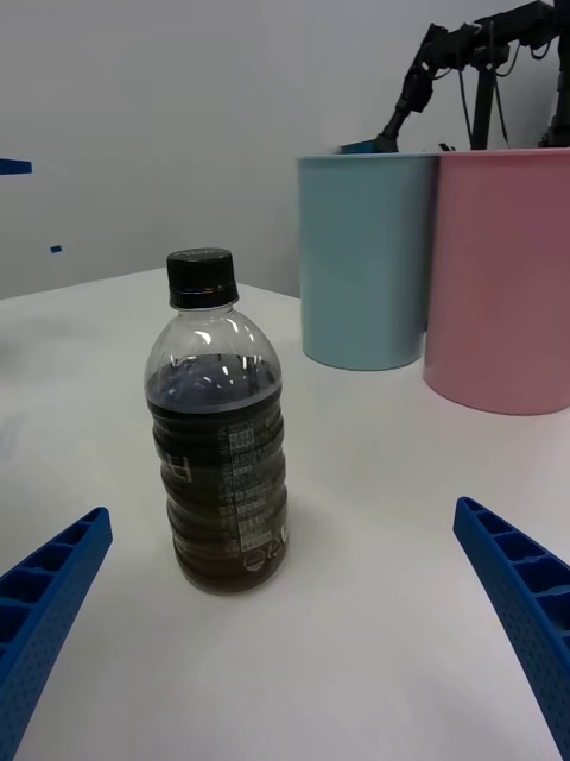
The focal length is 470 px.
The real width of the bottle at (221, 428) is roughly 64 mm.
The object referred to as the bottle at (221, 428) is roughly 182 mm long.
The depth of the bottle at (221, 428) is 215 mm.
